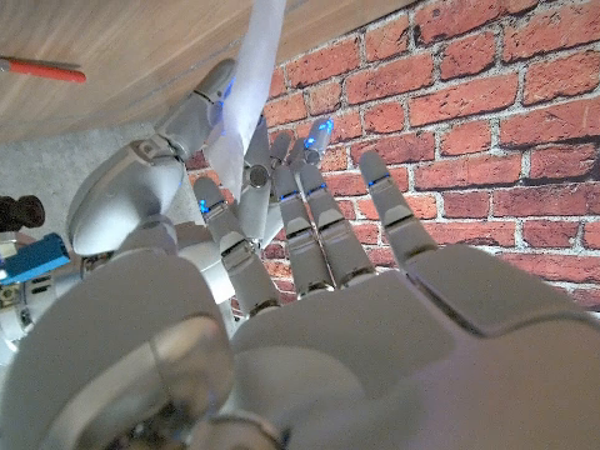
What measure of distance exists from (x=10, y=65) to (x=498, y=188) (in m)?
0.778

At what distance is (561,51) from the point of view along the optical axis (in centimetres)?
48.0

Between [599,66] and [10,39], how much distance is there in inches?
30.29

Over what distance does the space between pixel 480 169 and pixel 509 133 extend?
7.3cm

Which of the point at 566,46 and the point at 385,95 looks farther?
the point at 385,95

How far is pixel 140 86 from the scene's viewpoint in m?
0.540

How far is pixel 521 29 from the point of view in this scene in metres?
0.489

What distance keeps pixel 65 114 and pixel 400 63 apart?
70.2cm

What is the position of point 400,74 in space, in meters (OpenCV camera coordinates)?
(0.203, -0.282, 0.590)

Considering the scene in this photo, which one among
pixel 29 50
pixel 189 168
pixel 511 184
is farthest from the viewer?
pixel 189 168

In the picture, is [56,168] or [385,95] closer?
[385,95]

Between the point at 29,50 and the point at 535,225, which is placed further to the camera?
the point at 535,225

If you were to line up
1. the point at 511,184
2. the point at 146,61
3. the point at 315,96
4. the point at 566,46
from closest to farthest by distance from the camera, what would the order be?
the point at 146,61, the point at 566,46, the point at 511,184, the point at 315,96

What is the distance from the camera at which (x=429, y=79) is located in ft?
1.876

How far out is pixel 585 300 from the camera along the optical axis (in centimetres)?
60.3

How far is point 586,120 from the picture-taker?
496 mm

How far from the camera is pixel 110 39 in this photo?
314 mm

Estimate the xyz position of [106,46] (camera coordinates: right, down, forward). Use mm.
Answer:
(-236, -199, 329)

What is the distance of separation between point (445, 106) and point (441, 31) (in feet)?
0.396

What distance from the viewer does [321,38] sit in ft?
1.943

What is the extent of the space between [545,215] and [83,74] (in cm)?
80.9

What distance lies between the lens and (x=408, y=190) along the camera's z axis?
2.216 ft

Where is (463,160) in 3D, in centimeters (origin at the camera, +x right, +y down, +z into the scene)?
(33.2, -12.1, 59.9)
